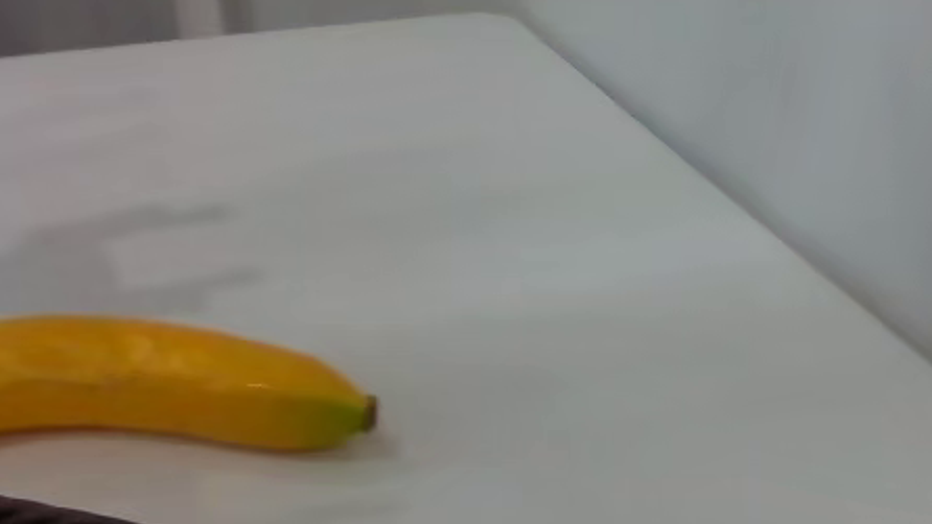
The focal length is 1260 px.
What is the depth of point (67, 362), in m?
0.453
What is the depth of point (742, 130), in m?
0.621
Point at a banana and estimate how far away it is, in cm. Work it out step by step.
Pixel: (134, 383)
Opposite edges: (161, 435), (162, 323)
Apparent size = sqrt((162 - 161)^2 + (435 - 323)^2) = 112 px
Actual size ≈ 4.1 cm
Depth = focal length * actual size / apparent size = 1260 * 4.1 / 112 = 46.1 cm
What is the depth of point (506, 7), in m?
0.844
